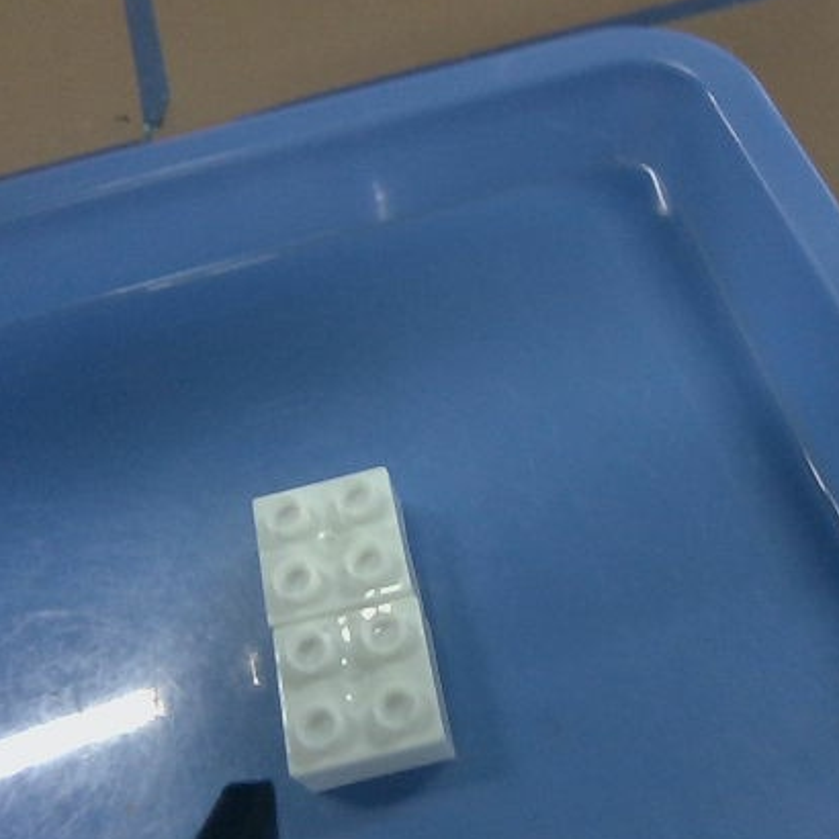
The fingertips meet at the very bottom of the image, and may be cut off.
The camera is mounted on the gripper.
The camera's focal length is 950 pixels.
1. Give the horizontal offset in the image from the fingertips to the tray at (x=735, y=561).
45 millimetres to the right
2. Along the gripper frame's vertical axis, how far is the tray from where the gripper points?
28 millimetres up
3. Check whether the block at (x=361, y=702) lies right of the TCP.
no
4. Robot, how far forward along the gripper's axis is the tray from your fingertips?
67 millimetres
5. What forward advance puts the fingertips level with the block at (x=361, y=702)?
36 millimetres
